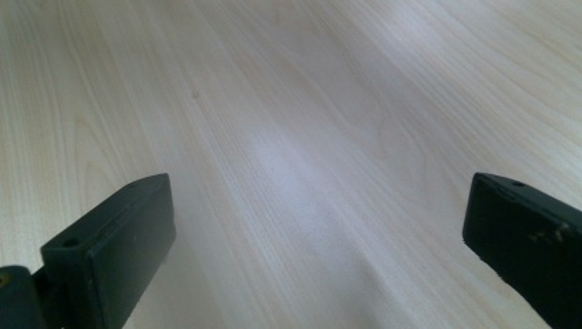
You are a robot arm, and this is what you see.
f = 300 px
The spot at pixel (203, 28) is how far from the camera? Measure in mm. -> approximately 246 mm
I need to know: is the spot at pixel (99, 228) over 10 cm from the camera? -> nope
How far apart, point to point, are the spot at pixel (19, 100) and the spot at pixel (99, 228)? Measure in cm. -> approximately 22.6 cm
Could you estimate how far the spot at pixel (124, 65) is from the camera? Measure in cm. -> approximately 22.8 cm
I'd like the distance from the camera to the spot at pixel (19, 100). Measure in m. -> approximately 0.214 m
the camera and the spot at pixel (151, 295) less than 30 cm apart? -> yep
